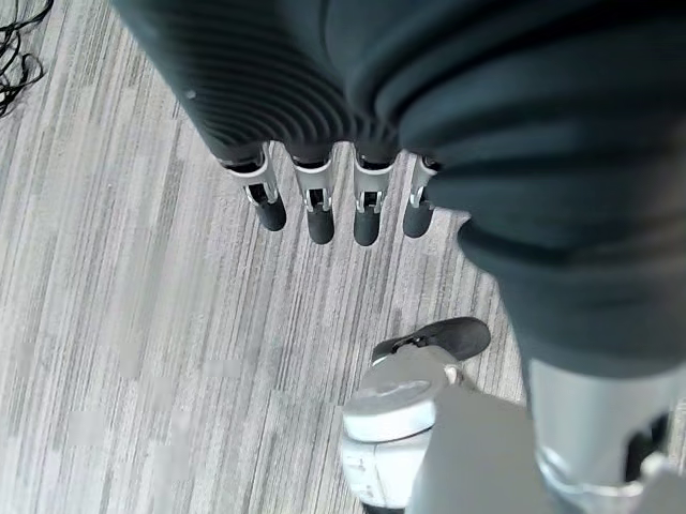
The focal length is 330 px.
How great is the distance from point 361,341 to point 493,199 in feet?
1.537

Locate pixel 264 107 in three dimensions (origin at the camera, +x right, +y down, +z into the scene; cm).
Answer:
(-2.3, -4.5, 8.9)

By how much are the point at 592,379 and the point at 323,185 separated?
11.8 centimetres

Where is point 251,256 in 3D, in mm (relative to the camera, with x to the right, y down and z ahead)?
(-162, -33, 548)

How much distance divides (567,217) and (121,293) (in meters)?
0.664

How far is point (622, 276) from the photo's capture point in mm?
63

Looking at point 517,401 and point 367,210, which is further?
point 517,401

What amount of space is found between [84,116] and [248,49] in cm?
73.2

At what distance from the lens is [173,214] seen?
568 millimetres

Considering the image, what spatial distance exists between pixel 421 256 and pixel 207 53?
0.470 meters

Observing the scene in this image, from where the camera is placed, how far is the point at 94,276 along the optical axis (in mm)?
577

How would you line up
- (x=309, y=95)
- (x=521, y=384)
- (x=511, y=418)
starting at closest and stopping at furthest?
(x=309, y=95), (x=511, y=418), (x=521, y=384)

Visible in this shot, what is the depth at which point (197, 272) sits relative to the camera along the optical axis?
0.556 m

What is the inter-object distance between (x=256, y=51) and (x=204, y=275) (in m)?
0.531

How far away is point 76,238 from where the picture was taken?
1.917 ft

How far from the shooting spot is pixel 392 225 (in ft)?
1.735

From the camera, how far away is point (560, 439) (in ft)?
0.302

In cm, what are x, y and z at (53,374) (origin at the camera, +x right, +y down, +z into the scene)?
(-51.2, 16.8, 57.8)

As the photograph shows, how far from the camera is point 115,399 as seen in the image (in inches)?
22.14

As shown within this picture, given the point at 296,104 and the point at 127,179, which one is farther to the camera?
the point at 127,179

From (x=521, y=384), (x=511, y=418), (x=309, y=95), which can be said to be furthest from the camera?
(x=521, y=384)

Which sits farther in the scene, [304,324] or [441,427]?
[304,324]

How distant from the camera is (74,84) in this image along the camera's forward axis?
1.979ft
